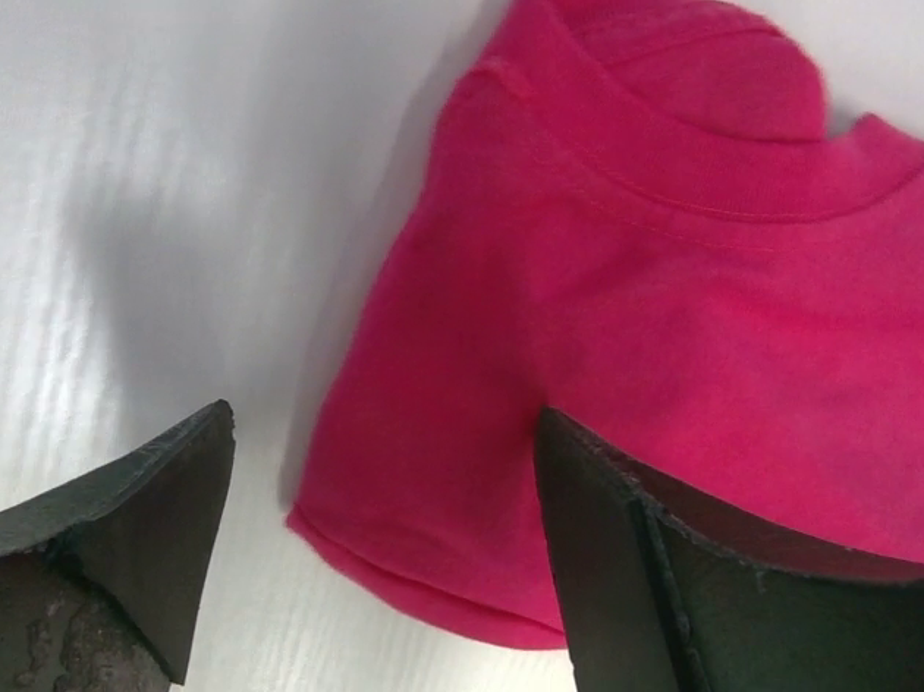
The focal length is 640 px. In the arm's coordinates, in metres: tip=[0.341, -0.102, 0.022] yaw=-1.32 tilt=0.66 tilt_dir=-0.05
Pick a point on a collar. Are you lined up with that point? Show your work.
Collar: pixel (715, 176)
Where the gripper would land if lowered straight down: (380, 420)
Offset right in the picture ≈ 0.076 m
Offset up in the picture ≈ 0.057 m
Picture right, in the arm's axes = (cos(yaw), sin(yaw)) = (cos(-1.32), sin(-1.32)) = (0.248, -0.969)
Picture up, in the arm's axes = (-sin(yaw), cos(yaw)) = (0.969, 0.248)
Move = offset right * picture right + offset up * picture up = 0.076 * (0.248, -0.969) + 0.057 * (0.969, 0.248) = (0.074, -0.060) m
Target = tip + move = (0.341, -0.102) + (0.074, -0.060) = (0.415, -0.162) m
Length of the move = sqrt(0.074^2 + (-0.060)^2) = 0.095 m
Lined up (within 0.02 m)? 0.095 >= 0.02, so no
